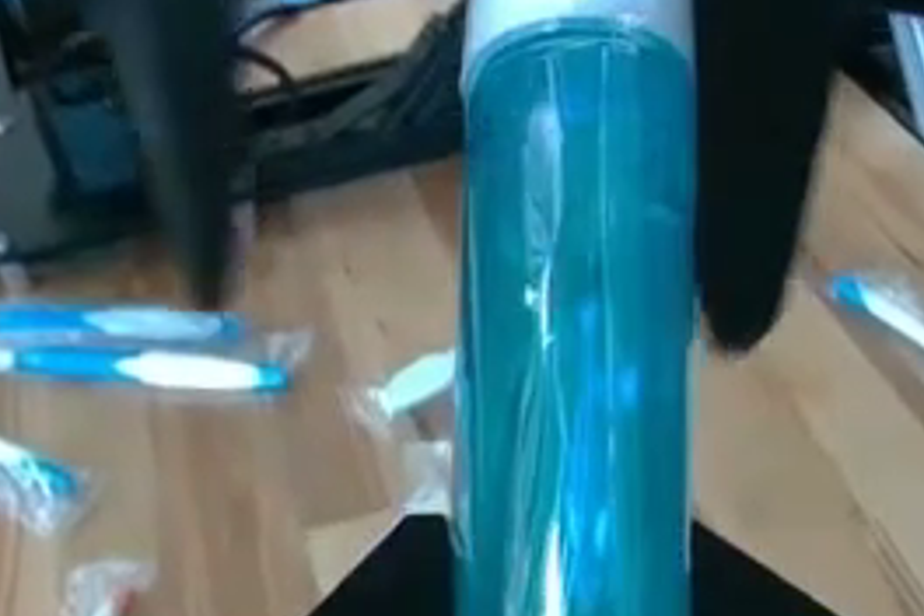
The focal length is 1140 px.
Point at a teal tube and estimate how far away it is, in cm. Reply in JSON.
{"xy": [561, 418], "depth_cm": 8.8}
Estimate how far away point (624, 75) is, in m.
0.098
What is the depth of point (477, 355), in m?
0.093
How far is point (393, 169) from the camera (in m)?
0.552
